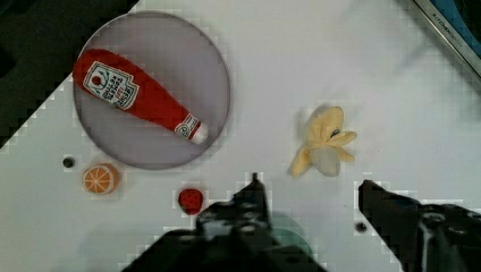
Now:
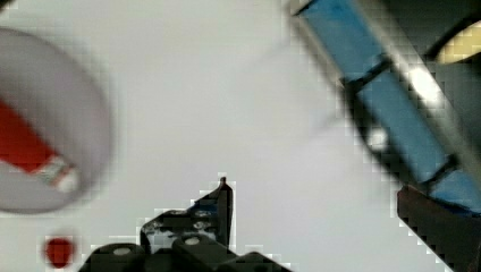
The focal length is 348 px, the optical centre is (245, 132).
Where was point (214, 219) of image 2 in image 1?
on the gripper
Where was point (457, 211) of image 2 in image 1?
on the gripper
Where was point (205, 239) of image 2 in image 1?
on the gripper
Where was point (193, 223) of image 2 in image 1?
on the gripper
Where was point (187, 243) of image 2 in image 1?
on the gripper
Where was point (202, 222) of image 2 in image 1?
on the gripper
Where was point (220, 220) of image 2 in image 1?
on the gripper
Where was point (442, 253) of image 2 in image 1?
on the gripper
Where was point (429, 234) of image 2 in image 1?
on the gripper
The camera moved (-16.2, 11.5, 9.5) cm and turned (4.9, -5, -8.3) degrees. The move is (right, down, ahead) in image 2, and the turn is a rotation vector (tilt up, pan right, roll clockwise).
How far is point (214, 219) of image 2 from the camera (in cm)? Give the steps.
In image 1: it moves with the camera, so can't triangulate
Depth by eye ≈ 11.8 cm
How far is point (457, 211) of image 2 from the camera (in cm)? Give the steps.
In image 1: it moves with the camera, so can't triangulate
Depth by eye ≈ 12.9 cm
